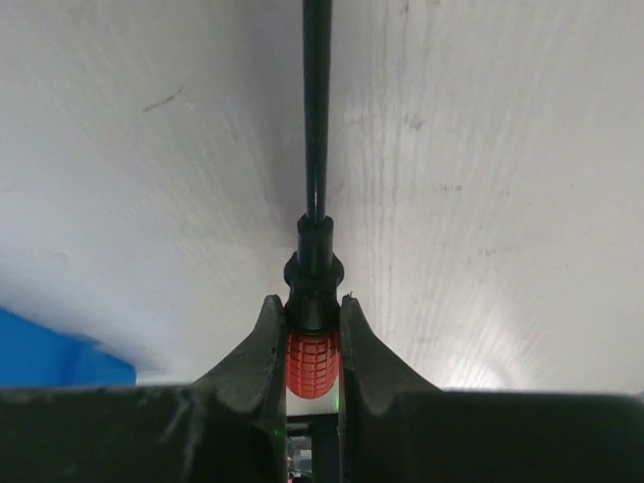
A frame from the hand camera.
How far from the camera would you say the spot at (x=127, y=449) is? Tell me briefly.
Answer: That's 1.2 inches.
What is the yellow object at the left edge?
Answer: The object at the left edge is blue, not yellow, and only part of it is in view.
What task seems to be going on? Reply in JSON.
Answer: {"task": "gripping and handling a screwdriver"}
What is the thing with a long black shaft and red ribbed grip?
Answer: A screwdriver
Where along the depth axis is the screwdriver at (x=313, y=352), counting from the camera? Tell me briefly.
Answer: Roughly 5.1 inches from the viewpoint.
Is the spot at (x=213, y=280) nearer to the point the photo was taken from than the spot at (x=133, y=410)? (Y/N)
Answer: N
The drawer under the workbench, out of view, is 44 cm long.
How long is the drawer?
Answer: 44 cm
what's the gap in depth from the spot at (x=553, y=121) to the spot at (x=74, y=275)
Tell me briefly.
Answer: The spot at (x=74, y=275) is farther by 2.4 inches.
